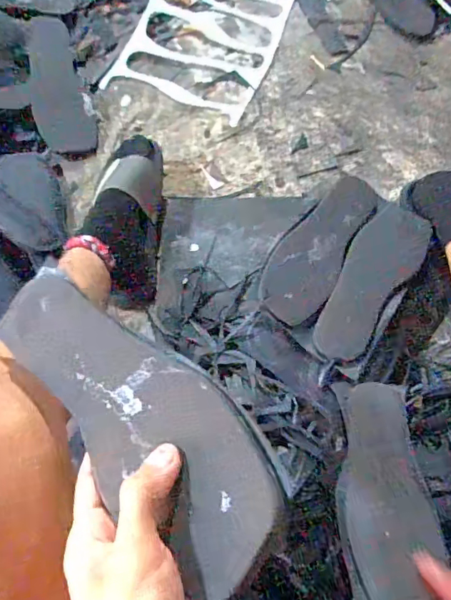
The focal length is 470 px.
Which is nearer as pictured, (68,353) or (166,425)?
(166,425)

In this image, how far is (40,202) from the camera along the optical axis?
0.71 metres

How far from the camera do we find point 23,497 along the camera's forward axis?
27.8 centimetres

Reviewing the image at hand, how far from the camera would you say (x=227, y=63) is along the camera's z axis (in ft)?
2.75

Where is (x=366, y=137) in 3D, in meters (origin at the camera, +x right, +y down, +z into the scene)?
(0.234, -0.270, 0.775)

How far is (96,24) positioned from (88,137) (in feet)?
0.78

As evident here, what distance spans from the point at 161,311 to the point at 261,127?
36.9 cm

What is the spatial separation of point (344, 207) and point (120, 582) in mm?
567

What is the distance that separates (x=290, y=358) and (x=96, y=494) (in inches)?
14.22

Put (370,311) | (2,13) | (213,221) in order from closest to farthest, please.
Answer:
(370,311)
(213,221)
(2,13)

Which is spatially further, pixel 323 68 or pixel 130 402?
pixel 323 68

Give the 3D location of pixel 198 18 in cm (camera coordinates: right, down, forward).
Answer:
(-5.0, -52.6, 87.4)

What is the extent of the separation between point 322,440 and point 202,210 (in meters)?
0.39

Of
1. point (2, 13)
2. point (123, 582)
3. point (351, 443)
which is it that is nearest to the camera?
point (123, 582)

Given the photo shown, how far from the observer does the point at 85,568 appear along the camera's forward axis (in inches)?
9.11

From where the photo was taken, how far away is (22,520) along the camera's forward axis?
0.27m

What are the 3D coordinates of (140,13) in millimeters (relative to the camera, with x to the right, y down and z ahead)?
(-158, -530, 864)

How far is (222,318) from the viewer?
2.129ft

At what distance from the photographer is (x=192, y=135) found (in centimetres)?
79.6

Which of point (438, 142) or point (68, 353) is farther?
point (438, 142)

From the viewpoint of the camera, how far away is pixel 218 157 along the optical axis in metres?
0.78

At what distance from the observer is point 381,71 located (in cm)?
83.5

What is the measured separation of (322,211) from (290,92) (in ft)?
0.90
